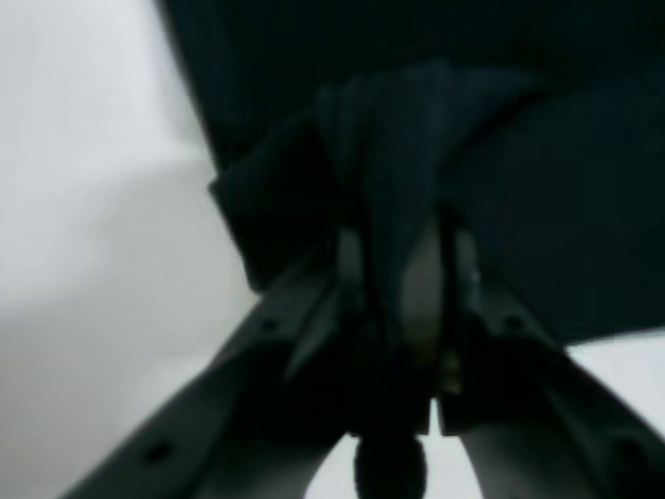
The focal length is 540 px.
Between the surface at (231, 144) and the surface at (22, 462), the lens is nearest to the surface at (231, 144).
The surface at (85, 67) sits 9.2 inches from the camera.
Measured from the camera, the surface at (55, 154) is 9.6 inches away.
Measured point to point, the surface at (55, 154) and the surface at (4, 302) are 2.9 inches apart.
By my estimate, the surface at (204, 29) is 7.8 inches from the camera.
